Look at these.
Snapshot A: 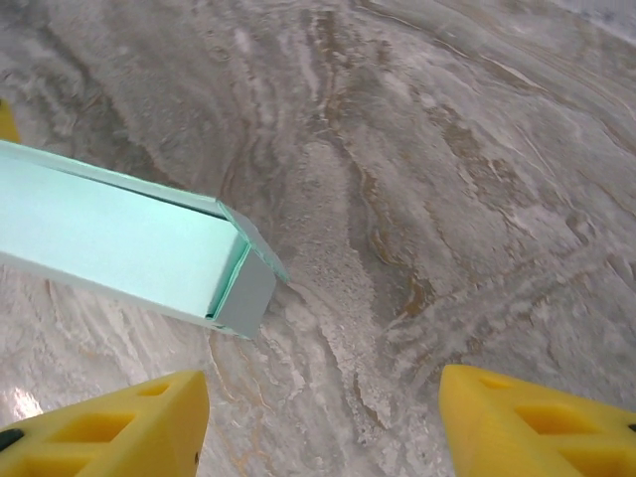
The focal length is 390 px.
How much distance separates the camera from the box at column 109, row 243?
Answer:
153 mm or so.
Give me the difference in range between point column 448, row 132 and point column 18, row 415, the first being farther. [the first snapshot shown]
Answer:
Something like 86 mm.
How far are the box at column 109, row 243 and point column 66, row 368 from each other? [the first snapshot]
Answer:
About 168 mm.
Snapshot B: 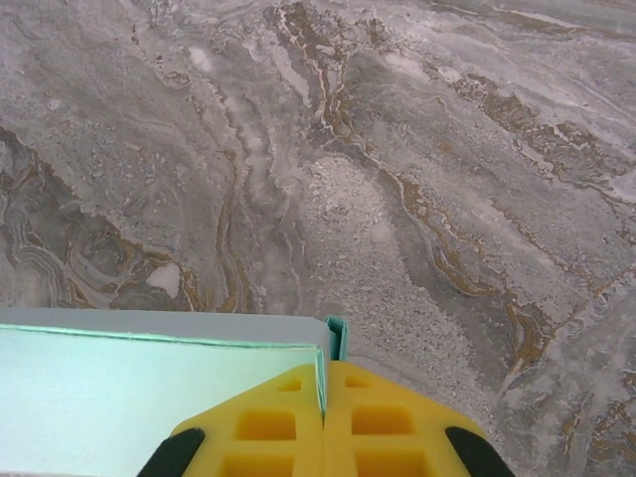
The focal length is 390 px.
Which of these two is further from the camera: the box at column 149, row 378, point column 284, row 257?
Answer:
Point column 284, row 257.
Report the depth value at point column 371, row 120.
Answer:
Looks like 262 mm.
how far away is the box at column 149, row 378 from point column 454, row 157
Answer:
Best guess: 215 mm.
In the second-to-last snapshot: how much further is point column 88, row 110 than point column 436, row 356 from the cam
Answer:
Roughly 73 mm farther from the camera.
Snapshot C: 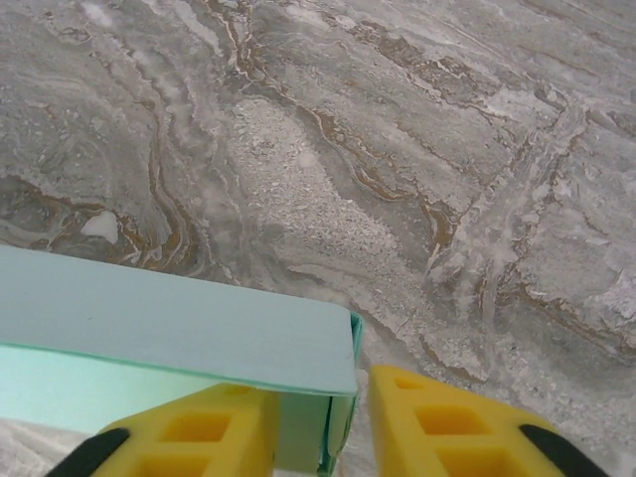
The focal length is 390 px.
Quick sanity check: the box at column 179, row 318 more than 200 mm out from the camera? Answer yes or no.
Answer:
no
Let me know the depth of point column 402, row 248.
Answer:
Approximately 230 mm.
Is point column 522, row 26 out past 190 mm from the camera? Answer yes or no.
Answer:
yes
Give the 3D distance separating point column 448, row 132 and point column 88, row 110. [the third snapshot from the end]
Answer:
Roughly 320 mm in a straight line.
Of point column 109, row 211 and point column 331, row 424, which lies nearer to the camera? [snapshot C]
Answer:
It's point column 331, row 424.
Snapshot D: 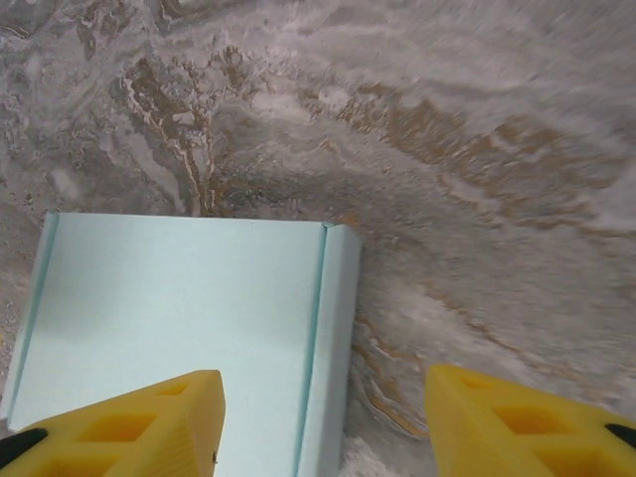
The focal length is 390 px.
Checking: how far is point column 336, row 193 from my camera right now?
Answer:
It's 189 mm away.
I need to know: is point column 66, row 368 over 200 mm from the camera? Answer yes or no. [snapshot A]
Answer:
yes
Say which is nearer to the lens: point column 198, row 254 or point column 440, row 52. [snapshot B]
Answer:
Closer: point column 198, row 254
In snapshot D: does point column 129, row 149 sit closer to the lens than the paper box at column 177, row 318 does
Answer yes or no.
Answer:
no
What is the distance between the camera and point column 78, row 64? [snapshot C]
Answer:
267 mm or so.
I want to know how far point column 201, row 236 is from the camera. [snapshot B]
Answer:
The camera is 235 mm from point column 201, row 236.
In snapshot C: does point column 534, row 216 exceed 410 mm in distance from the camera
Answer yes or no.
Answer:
no
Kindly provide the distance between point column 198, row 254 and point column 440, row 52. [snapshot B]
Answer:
My estimate is 226 mm.
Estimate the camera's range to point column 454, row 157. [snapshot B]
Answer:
Estimated at 245 mm.
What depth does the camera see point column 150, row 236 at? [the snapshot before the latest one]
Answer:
221 mm from the camera.
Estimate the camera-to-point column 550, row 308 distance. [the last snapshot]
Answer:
Estimated at 150 mm.
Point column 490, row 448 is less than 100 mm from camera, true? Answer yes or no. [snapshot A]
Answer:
yes
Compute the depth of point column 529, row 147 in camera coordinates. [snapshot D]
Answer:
Point column 529, row 147 sits about 163 mm away.
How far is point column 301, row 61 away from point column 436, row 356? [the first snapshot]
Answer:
287 mm
